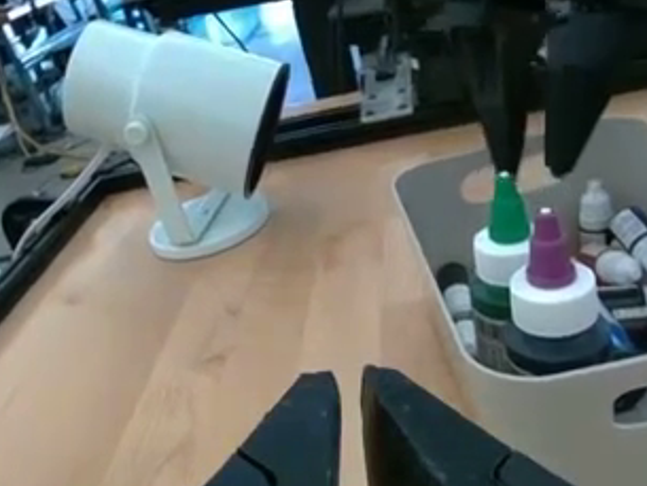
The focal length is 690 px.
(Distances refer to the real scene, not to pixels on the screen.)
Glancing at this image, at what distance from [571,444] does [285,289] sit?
0.834ft

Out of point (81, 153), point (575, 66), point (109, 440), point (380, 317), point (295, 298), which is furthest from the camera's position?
point (81, 153)

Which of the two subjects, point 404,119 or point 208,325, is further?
point 404,119

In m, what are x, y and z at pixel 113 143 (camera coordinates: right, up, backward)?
(-0.155, 0.073, -0.498)

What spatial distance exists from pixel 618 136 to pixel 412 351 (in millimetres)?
153

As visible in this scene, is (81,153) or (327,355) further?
(81,153)

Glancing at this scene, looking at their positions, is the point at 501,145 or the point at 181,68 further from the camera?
the point at 181,68

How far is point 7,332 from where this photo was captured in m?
0.500

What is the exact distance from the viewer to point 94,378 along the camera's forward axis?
0.418m

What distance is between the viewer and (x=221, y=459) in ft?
1.085

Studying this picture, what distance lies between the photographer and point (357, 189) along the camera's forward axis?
57.9 centimetres

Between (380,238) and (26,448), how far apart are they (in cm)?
26.8

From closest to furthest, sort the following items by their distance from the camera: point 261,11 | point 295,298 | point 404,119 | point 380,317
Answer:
point 380,317, point 295,298, point 404,119, point 261,11

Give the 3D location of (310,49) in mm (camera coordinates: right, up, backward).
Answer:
(-22, 297, -1069)

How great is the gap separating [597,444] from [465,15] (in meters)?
0.166

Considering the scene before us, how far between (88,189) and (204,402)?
1.252 ft

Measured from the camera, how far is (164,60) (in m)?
0.483

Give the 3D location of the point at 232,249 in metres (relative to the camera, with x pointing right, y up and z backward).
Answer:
(-0.072, -0.005, -0.534)

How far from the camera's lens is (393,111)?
2.184ft

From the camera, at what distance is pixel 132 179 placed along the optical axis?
702 mm

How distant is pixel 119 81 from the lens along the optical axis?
0.479 m

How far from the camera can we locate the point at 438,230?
38.4 cm
